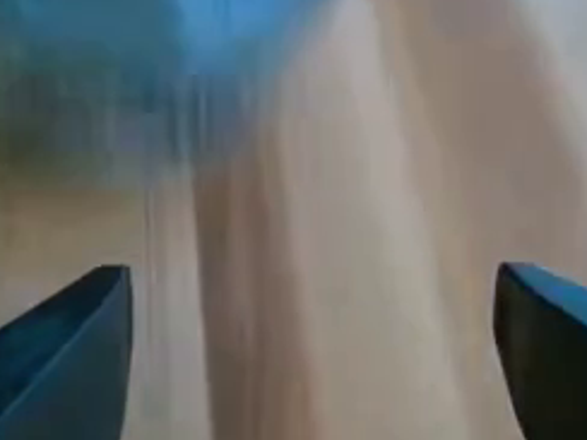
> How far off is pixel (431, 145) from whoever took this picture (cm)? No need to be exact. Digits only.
17
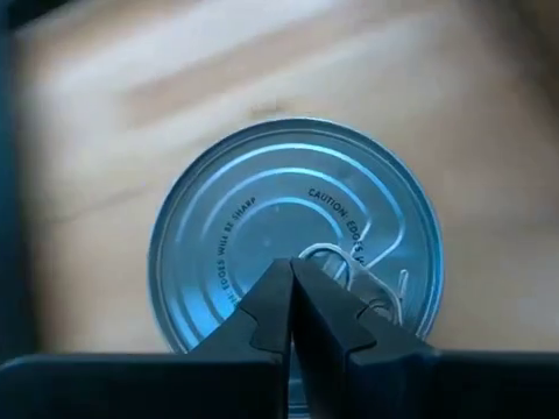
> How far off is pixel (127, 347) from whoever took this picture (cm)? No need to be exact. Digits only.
13
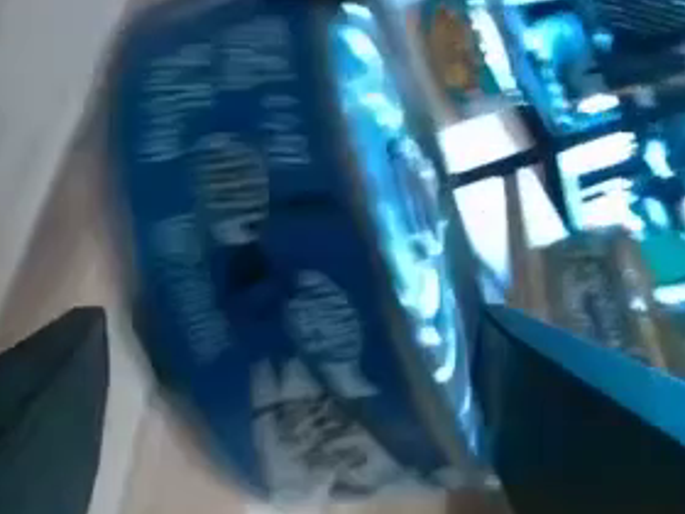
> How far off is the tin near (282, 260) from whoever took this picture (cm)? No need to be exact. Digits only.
9
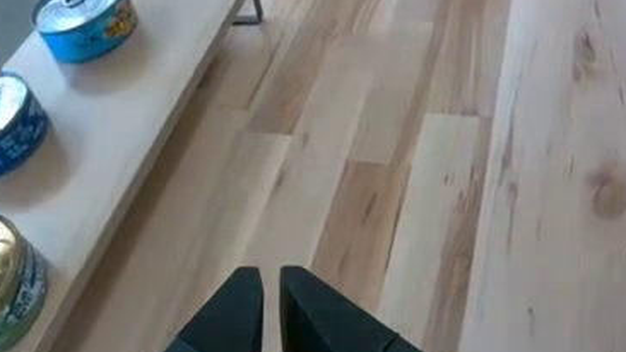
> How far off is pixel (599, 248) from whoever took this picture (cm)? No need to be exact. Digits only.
32
